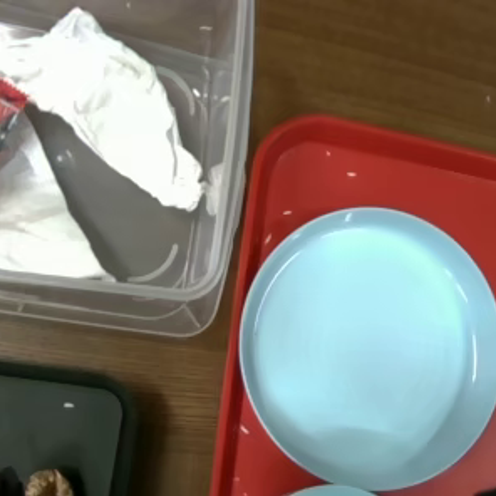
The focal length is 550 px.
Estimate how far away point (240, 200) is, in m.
0.357
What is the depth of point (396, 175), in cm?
39.7
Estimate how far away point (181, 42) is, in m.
0.371
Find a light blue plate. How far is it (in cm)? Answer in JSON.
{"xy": [372, 346], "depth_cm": 37.3}
